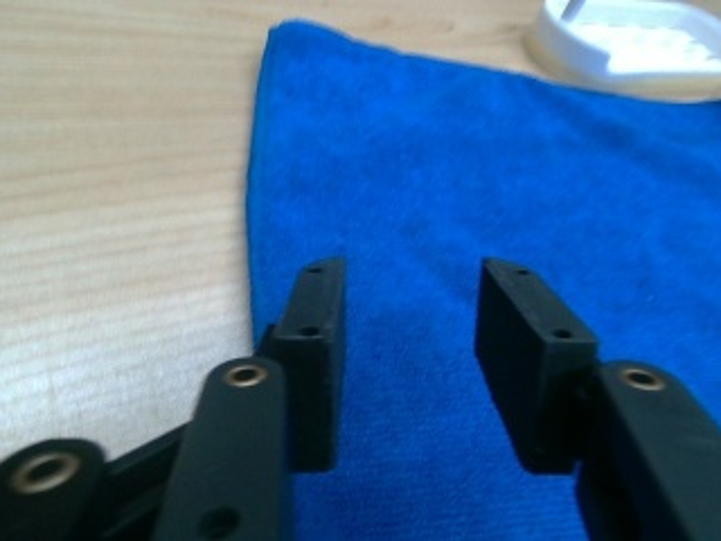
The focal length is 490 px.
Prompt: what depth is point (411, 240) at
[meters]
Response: I'd say 0.186 meters.

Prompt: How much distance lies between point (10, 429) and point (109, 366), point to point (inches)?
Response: That's roughly 1.1 inches.

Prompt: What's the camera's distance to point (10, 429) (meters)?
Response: 0.124 meters, roughly.

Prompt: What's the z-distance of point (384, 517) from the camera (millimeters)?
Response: It's 132 millimeters away.

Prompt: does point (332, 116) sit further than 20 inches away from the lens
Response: Nope.

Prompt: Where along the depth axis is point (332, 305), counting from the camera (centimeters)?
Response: Roughly 8.5 centimeters.

